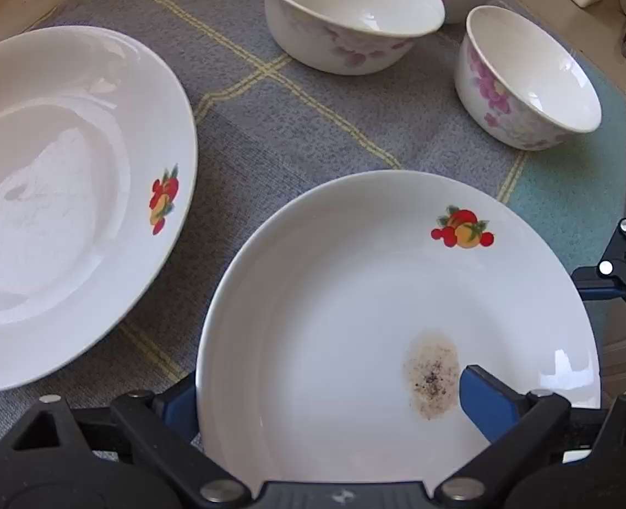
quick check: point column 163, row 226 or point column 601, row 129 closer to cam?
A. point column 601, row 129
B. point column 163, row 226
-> B
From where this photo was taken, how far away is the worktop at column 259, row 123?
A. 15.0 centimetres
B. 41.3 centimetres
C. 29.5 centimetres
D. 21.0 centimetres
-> D
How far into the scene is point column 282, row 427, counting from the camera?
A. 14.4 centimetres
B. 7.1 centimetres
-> A
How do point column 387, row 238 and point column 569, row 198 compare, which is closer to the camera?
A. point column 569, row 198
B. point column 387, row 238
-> B
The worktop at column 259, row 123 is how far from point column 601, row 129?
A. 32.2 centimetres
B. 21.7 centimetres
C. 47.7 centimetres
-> A
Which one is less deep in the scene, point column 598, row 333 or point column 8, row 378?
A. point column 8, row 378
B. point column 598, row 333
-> A
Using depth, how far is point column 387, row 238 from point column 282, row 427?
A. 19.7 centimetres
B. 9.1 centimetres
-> B
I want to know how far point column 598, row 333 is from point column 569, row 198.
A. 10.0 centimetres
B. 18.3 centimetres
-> A
